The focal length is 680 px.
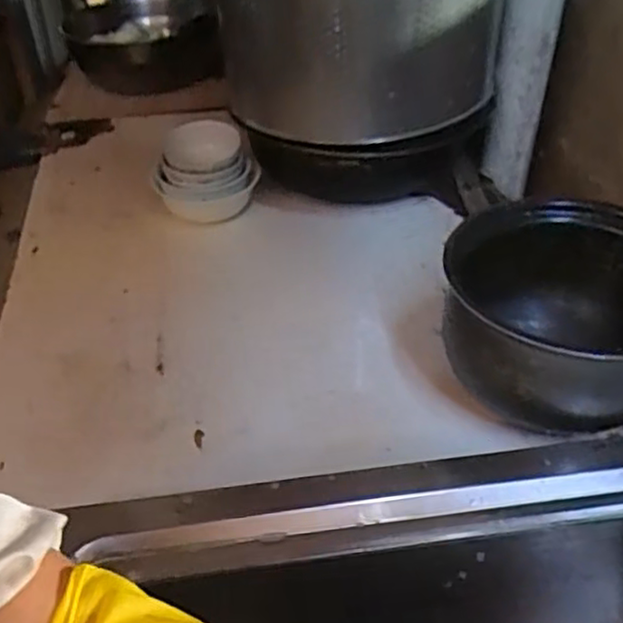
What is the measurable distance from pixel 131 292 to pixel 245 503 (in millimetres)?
416

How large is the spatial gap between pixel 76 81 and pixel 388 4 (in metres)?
0.883

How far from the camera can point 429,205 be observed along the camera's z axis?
104.5cm

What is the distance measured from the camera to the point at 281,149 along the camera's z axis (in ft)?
3.102

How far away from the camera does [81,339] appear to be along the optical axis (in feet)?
2.678

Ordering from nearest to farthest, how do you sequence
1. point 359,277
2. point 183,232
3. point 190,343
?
point 190,343 → point 359,277 → point 183,232

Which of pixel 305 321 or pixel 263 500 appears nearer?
pixel 263 500

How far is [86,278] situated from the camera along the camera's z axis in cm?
93.9

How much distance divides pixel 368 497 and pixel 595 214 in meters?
0.370

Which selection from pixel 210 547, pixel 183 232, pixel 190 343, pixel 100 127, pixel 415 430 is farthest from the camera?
pixel 100 127

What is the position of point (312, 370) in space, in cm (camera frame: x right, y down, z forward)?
(0.0, 6.8, 76.8)

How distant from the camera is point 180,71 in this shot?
54.30 inches

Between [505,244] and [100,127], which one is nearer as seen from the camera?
[505,244]

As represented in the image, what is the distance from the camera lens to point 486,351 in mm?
643

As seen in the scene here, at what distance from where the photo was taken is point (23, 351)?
0.794m

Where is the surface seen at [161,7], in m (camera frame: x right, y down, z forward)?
(-0.358, -0.716, 1.618)

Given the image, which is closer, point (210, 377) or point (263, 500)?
point (263, 500)

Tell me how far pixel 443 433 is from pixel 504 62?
1.945 ft

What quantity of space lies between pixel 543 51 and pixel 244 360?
615 millimetres

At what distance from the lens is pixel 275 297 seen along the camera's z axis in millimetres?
883

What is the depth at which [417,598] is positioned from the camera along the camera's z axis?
610 millimetres

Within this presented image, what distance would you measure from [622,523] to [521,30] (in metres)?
0.697

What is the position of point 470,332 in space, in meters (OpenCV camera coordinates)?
(0.148, 0.021, 0.657)
